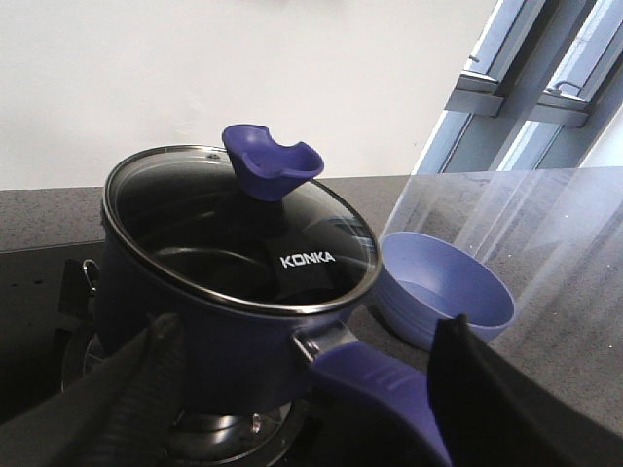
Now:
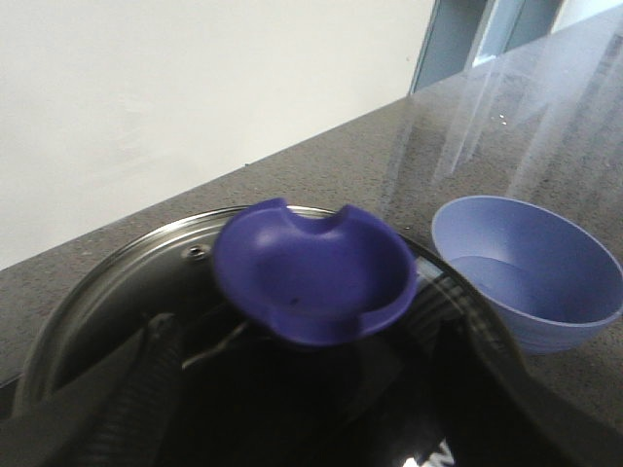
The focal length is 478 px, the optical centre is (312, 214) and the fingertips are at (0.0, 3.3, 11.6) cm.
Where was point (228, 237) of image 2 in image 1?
[233, 130]
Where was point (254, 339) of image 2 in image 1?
[235, 192]
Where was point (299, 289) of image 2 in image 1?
[260, 162]
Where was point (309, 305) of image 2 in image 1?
[261, 167]
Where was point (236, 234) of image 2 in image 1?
[237, 131]
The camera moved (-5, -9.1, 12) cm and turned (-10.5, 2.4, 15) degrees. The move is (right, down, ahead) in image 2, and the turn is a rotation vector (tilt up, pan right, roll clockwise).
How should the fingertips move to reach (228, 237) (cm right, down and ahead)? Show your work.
Same point in image 1: (233, 130)
Lens distortion: small
Without the rotation = (233, 130) rotated by (10.5, -2.4, -15) degrees = (176, 63)
Shift in y = 63 - 237 = -174 px
Pixels from centre = 63 - 214 = -151 px
Depth = (focal length * move down - pixels from centre * move ahead) / shift = (478 * (-9.1) - (-151) * 12) / (-174) = (-4349.8 - (-1812)) / (-174) = -2537.8 / (-174) = 14.6 cm
Right of the camera = (x - centre x) * depth / focal length = (228 - 312) * 14.6 / 478 = -2.6 cm
Down from the camera = (y - centre y) * depth / focal length = (237 - 214) * 14.6 / 478 = 0.7 cm
Offset = (right, down, depth) - fingertips = (-2.6, 0.7, 14.6) - (0.0, 3.3, 11.6) = (-2.6, -2.6, 3.0) cm
Between the fingers? no
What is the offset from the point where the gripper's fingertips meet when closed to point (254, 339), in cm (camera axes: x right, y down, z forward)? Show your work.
Same point in image 1: (235, 192)
Lens distortion: small
Without the rotation = (235, 192) rotated by (10.5, -2.4, -15) degrees = (198, 127)
Shift in y = 127 - 339 = -212 px
Pixels from centre = 127 - 214 = -87 px
Depth = (focal length * move down - pixels from centre * move ahead) / shift = (478 * (-9.1) - (-87) * 12) / (-212) = (-4349.8 - (-1044)) / (-212) = -3305.8 / (-212) = 15.6 cm
Right of the camera = (x - centre x) * depth / focal length = (254 - 312) * 15.6 / 478 = -1.9 cm
Down from the camera = (y - centre y) * depth / focal length = (339 - 214) * 15.6 / 478 = 4.1 cm
Offset = (right, down, depth) - fingertips = (-1.9, 4.1, 15.6) - (0.0, 3.3, 11.6) = (-1.9, 0.8, 4.0) cm
Between the fingers? no
